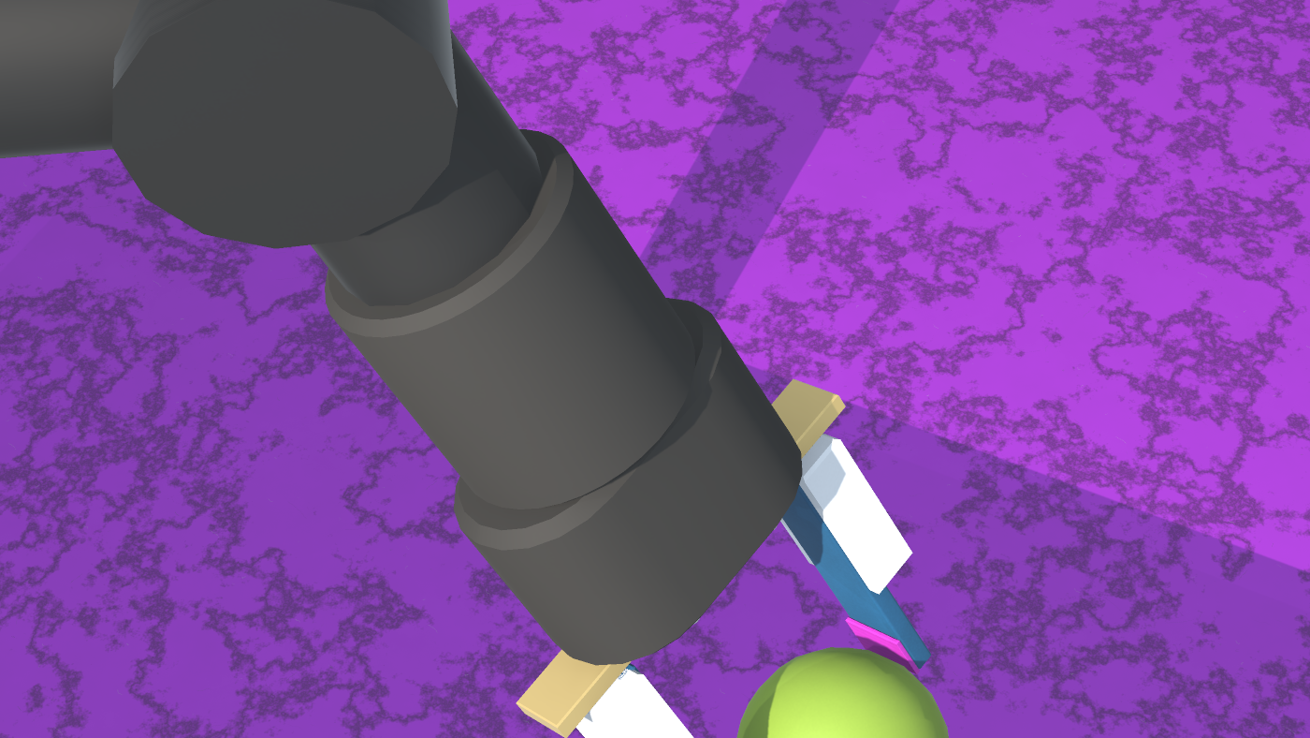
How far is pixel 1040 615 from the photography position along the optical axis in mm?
1845

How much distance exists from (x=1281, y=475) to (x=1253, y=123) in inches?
17.19

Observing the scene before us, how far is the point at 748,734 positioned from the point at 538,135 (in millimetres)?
212

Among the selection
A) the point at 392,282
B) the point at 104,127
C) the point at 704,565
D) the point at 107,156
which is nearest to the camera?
the point at 104,127

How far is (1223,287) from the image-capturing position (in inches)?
81.62

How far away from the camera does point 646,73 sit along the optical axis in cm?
228.7

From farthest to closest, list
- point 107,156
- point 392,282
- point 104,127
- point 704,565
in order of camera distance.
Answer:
point 107,156 → point 704,565 → point 392,282 → point 104,127

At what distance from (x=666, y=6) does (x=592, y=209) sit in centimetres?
182.9

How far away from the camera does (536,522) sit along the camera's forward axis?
58.0 cm

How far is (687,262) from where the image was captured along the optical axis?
211.5 centimetres

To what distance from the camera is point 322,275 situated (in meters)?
2.118

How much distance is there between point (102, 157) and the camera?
223.2cm

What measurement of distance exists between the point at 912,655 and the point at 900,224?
1.468 metres

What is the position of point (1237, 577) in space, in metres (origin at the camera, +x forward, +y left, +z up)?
(1.864, -0.478, -0.171)

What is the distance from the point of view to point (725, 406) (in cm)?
59.8

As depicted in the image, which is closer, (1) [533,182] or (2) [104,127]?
(2) [104,127]

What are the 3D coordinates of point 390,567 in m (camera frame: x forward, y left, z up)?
(1.898, 0.221, -0.165)

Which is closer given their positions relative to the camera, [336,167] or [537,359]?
[336,167]

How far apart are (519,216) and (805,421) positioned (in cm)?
14.1

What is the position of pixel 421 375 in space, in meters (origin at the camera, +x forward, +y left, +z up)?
(0.550, 0.056, -0.001)

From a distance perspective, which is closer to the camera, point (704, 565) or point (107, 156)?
point (704, 565)

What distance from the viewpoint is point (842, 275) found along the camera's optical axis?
6.883 feet

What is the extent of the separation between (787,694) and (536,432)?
0.160m
